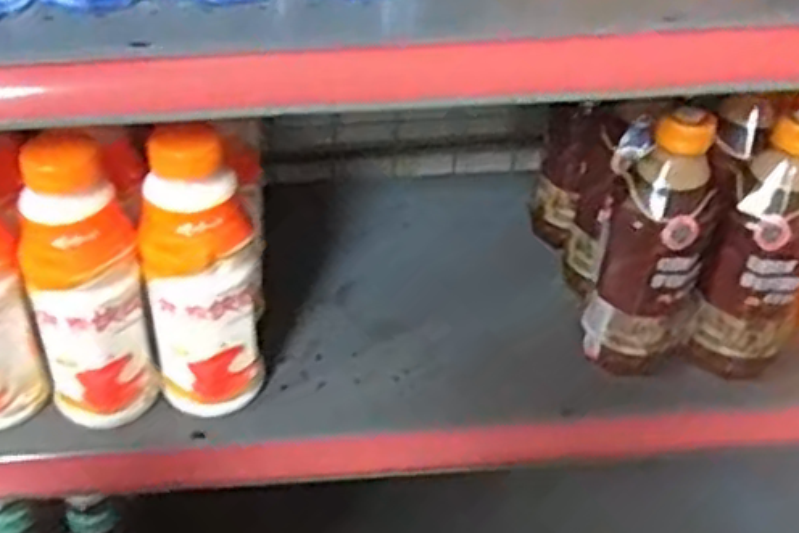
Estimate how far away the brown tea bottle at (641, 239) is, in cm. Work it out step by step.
Edge pixels: (694, 108), (619, 372)
Real size ≈ 17.1 cm
Apparent size = √((694 - 619)² + (372 - 108)²) = 274 px
Focal length ≈ 920 px
Distance from the camera = focal length · real size / apparent size = 920 · 17.1 / 274 = 57.4 cm
